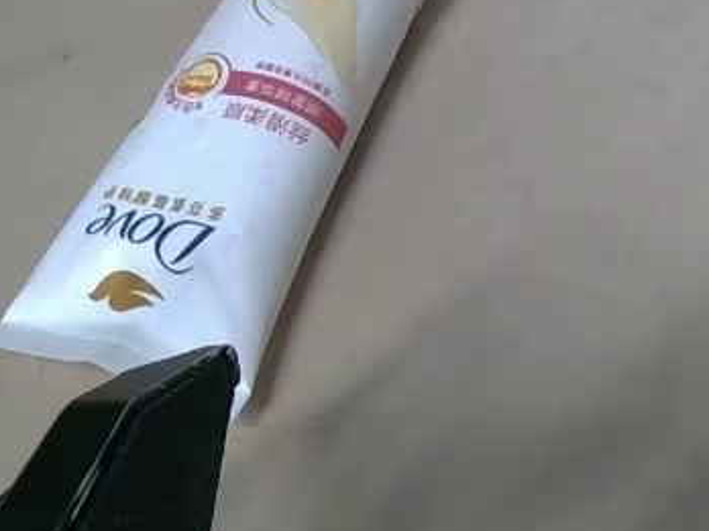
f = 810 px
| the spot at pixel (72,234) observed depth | 6 inches |
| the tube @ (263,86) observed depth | 6 inches |
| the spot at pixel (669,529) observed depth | 4 inches |
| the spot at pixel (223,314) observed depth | 6 inches |
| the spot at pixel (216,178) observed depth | 6 inches |
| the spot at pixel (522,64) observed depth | 7 inches |
